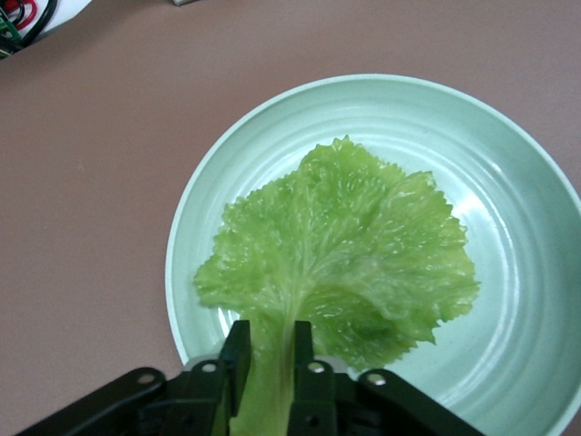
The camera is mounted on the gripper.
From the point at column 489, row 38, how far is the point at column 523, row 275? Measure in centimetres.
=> About 15.6 centimetres.
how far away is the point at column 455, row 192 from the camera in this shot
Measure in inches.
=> About 7.6 inches.
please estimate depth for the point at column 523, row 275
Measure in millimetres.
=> About 175 millimetres.
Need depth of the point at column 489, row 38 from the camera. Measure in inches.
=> About 8.9 inches.
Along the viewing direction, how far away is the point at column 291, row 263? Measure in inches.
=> About 6.5 inches.
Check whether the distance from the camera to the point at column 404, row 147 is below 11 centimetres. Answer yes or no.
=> No.
